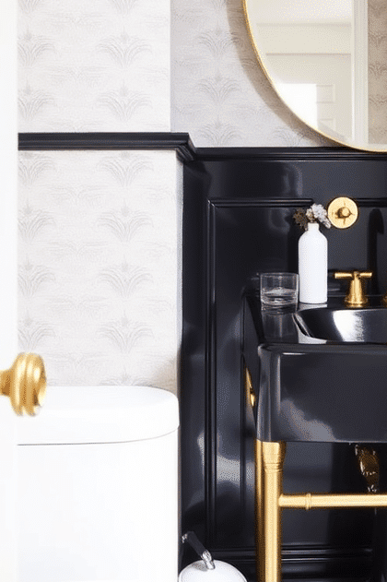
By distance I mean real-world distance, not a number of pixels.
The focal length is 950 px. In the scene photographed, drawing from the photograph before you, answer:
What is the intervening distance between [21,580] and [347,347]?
2.18ft

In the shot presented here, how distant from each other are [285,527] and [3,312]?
5.89 feet

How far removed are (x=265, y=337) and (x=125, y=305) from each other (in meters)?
0.28

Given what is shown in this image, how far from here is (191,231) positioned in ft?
7.11

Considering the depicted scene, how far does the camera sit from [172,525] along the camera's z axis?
1.61m

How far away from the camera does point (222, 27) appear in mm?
2179

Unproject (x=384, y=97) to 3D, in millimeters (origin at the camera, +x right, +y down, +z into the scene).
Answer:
(438, -444, 2134)

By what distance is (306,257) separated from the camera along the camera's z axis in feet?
6.70

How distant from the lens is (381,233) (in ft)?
7.15

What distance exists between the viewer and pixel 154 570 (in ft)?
5.22

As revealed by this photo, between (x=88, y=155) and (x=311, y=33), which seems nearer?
(x=88, y=155)

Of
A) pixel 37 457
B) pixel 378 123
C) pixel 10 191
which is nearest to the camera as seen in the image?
pixel 10 191

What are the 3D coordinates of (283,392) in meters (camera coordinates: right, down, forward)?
(0.15, 0.17, 1.58)

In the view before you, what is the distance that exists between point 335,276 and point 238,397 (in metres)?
0.37

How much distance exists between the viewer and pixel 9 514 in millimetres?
619

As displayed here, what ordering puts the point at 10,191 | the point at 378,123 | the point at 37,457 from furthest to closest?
1. the point at 378,123
2. the point at 37,457
3. the point at 10,191

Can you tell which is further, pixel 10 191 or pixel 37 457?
pixel 37 457

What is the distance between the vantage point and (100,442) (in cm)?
157

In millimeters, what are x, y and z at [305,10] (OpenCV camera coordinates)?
(257, -642, 2143)

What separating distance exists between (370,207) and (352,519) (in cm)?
75

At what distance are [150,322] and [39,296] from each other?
0.70 ft

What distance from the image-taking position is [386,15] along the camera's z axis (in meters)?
2.12
